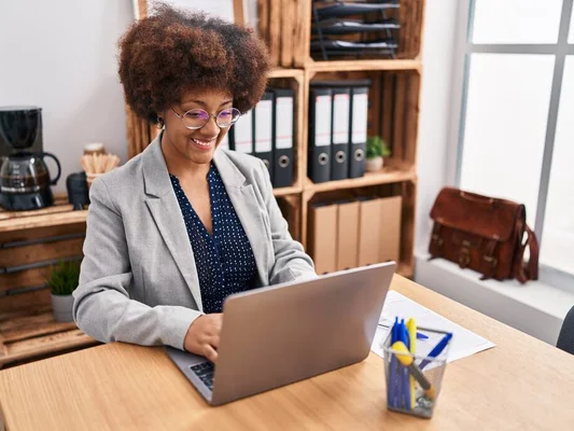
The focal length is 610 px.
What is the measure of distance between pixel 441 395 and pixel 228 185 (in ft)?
2.52

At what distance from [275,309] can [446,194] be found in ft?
6.39

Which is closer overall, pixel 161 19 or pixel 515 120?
pixel 161 19

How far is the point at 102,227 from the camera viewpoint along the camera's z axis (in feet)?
4.59

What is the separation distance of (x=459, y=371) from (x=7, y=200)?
61.9 inches

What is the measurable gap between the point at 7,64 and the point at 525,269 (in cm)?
219

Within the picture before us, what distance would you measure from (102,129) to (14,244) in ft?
1.77

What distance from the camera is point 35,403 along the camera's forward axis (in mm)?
1087

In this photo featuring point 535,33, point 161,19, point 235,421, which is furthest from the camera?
point 535,33

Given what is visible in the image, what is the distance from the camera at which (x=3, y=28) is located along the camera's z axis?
2.09 metres

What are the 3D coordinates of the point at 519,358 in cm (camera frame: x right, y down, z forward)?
(48, 29, 127)

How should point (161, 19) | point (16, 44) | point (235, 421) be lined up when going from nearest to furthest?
point (235, 421) < point (161, 19) < point (16, 44)

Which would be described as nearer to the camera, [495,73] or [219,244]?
[219,244]

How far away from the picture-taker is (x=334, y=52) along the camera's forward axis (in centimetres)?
253

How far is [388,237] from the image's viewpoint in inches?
111

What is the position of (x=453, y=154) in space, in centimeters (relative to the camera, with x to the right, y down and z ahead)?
(82, -30, 301)

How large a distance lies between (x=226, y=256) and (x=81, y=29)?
118 cm

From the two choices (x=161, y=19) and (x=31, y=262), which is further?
(x=31, y=262)

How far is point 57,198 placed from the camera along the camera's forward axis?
224cm

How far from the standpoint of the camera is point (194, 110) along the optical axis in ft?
4.70

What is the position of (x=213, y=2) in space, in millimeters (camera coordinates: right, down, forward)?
(-284, -823, 2355)

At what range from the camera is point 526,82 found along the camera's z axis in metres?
2.66

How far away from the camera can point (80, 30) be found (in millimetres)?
2201
